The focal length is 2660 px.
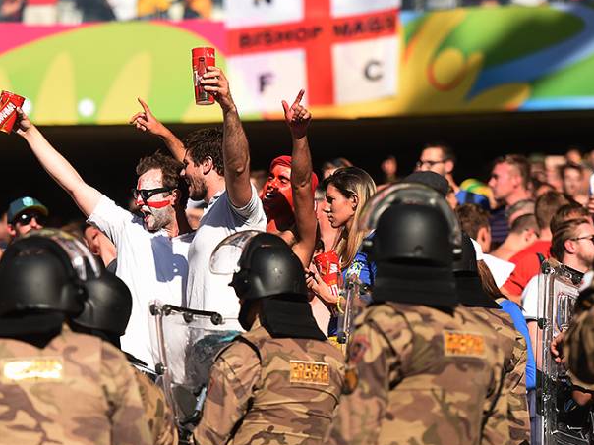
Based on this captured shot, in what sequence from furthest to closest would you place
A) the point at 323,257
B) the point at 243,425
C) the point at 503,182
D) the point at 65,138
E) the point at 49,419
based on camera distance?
the point at 65,138 > the point at 503,182 > the point at 323,257 > the point at 243,425 > the point at 49,419

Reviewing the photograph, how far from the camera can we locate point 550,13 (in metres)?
30.0

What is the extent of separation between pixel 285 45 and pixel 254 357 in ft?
63.8

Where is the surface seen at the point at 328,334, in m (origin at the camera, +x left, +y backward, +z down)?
(-0.16, -13.75, 0.58)

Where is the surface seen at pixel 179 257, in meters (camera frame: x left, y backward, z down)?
(0.61, -13.79, 0.18)

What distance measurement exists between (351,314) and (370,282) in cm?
111

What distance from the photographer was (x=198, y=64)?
12.7m

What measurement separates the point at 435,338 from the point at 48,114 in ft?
74.9

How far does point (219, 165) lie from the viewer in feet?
45.2

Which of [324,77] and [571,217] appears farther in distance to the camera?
[324,77]

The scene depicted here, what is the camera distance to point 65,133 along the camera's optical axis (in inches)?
1377

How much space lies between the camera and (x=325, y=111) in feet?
101

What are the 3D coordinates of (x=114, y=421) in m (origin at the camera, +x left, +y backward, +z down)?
(0.61, -8.96, 0.67)

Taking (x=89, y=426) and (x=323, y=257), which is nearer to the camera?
(x=89, y=426)

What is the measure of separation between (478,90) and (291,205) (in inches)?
595

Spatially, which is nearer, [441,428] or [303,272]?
[441,428]

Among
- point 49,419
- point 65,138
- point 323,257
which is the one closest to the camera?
point 49,419

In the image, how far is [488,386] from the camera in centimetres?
935

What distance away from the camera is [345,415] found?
8.81 m

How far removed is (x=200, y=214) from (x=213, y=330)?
289 cm

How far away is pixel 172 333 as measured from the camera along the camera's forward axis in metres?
12.0

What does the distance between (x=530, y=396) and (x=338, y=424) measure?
211 inches

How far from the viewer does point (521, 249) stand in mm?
18306
